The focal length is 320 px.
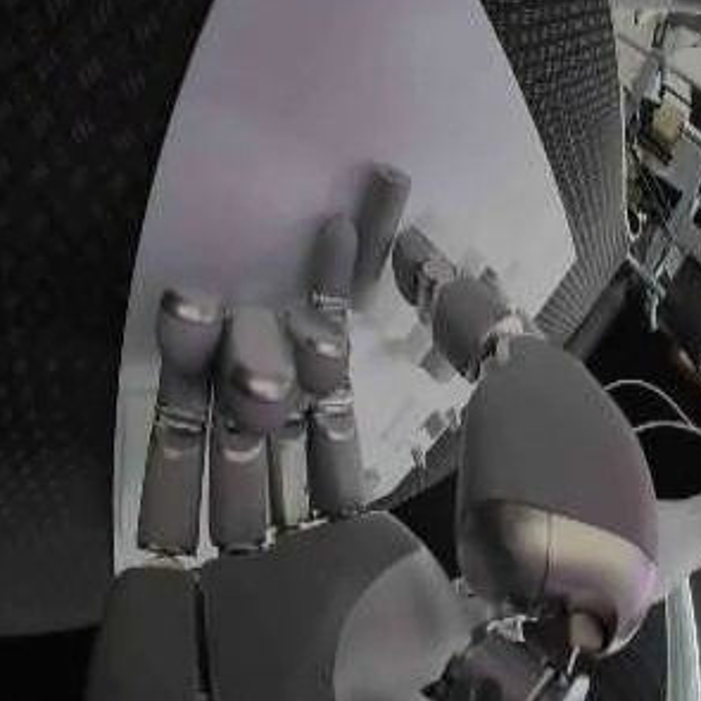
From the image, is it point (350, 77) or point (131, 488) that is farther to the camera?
point (131, 488)

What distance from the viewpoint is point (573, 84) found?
139 millimetres

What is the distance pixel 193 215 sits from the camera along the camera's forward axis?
0.088 metres

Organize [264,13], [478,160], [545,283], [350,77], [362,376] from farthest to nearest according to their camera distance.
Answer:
[545,283] > [362,376] > [478,160] > [350,77] > [264,13]

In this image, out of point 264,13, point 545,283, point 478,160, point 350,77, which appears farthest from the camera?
point 545,283

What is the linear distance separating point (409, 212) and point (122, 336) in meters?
0.126

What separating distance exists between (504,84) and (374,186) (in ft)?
0.253

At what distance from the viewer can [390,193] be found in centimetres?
11.2

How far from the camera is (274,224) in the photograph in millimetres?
106

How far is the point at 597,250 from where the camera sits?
1.167ft

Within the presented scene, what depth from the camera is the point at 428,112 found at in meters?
0.107

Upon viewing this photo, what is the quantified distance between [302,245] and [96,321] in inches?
3.18

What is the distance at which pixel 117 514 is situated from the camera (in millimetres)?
158

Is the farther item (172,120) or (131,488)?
(131,488)

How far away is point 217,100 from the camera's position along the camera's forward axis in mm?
71

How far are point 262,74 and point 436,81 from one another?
0.065 m

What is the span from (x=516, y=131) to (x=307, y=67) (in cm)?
11.8

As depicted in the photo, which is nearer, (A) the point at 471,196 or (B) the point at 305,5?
(B) the point at 305,5

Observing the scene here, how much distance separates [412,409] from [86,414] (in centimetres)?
25.2

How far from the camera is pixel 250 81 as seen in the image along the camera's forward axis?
0.238ft

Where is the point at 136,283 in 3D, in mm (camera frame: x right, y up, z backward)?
(-70, 16, -90)

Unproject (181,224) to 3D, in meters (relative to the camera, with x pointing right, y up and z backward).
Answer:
(-0.052, 0.030, -0.087)

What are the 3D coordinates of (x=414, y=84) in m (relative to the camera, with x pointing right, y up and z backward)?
(0.022, 0.076, -0.096)
